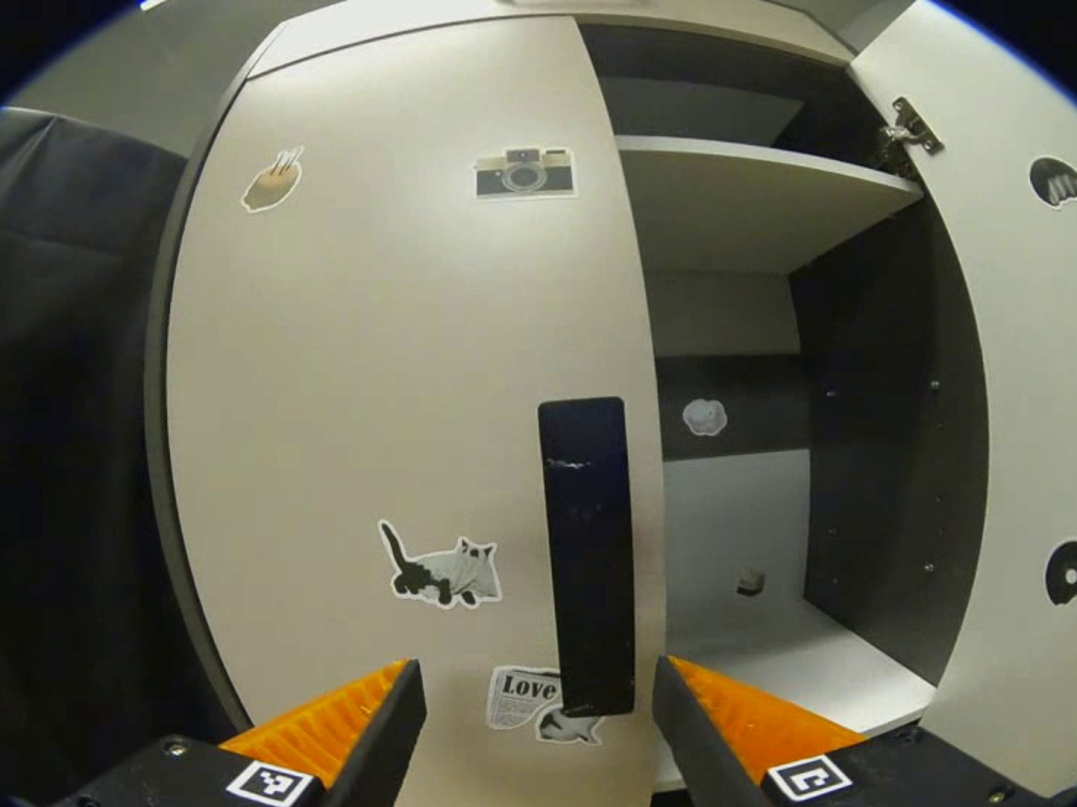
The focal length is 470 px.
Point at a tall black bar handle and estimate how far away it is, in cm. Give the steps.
Pixel: (584, 423)
Opposite edges: (551, 560), (633, 553)
Size in pixels = sqrt((633 - 551)^2 + (560 - 553)^2) = 82 px
Physical size: about 2.9 cm
Depth = focal length * physical size / size in pixels = 470 * 2.9 / 82 = 16.6 cm
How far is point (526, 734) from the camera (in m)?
0.21
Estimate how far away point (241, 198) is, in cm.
19.0
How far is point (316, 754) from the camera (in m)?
0.08
